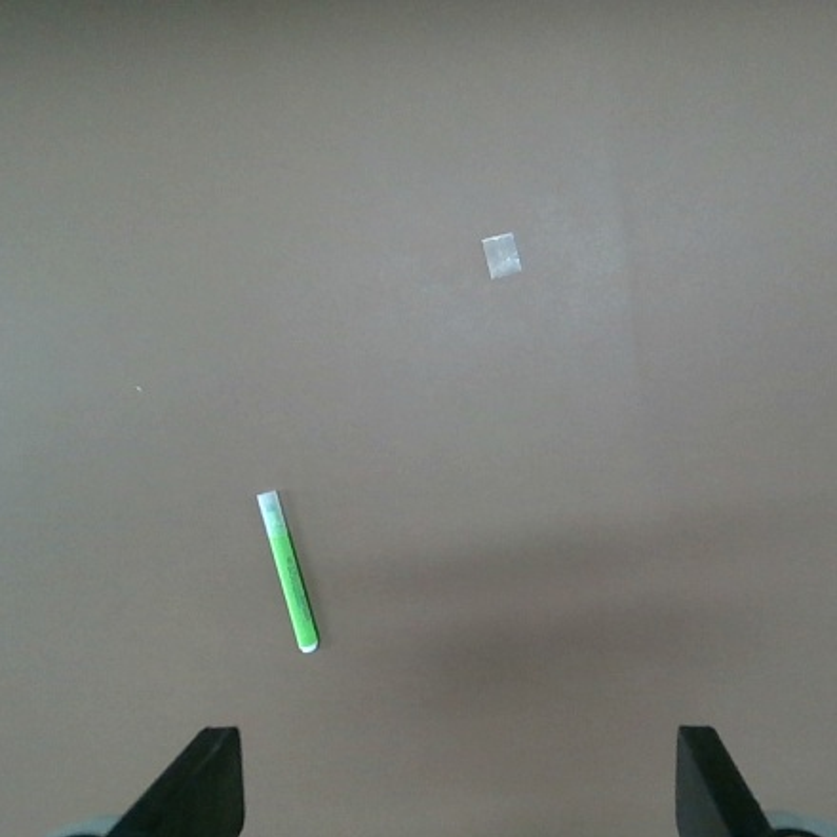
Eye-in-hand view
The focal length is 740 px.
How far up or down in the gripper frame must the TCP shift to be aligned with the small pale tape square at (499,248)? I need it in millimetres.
Just 190 millimeters up.
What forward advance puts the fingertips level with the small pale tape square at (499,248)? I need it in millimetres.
408 millimeters more.
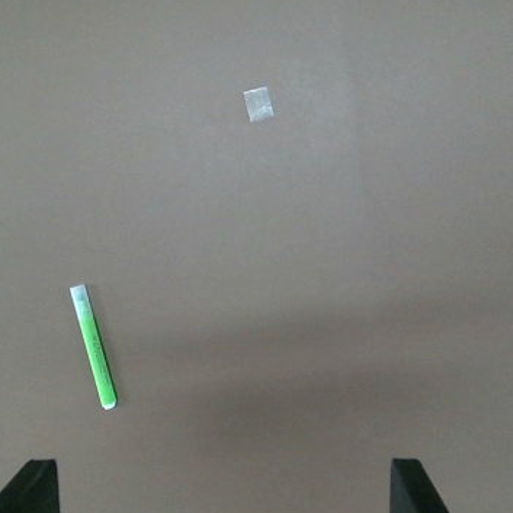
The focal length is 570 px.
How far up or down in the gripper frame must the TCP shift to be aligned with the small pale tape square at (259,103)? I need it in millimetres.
Just 179 millimeters up.
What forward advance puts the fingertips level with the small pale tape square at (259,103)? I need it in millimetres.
404 millimeters more.
